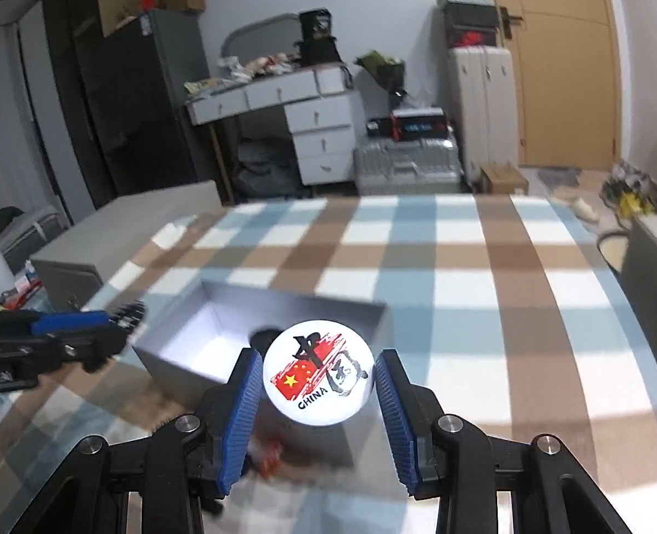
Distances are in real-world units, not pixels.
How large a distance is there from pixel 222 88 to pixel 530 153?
191.6cm

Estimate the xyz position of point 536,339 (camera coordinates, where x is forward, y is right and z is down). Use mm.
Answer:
(247, 179, 62)

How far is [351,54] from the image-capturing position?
1766 millimetres

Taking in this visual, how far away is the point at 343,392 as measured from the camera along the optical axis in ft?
0.384

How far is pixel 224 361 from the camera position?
0.968 ft

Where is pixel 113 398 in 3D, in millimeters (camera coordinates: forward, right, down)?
(267, -211, 130)

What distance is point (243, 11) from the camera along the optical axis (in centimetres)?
172.4

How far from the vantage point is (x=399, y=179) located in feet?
4.670

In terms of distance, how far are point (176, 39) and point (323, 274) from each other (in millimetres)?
2127

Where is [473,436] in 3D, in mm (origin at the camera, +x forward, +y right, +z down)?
(70, 36, 41)

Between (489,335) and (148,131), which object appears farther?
(148,131)

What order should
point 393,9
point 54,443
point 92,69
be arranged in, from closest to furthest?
point 54,443
point 393,9
point 92,69

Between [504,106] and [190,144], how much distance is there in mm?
1764

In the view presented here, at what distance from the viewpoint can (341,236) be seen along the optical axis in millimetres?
472

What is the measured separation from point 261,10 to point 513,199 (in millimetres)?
2101

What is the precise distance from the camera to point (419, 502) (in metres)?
0.161

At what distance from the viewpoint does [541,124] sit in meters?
1.675

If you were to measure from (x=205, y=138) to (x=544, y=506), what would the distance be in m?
2.271

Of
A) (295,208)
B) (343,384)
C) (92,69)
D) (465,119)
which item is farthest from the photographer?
(92,69)

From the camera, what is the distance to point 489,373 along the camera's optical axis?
23.3 centimetres

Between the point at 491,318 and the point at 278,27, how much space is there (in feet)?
6.993

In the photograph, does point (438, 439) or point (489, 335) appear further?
point (489, 335)

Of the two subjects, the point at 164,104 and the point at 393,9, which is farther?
the point at 164,104
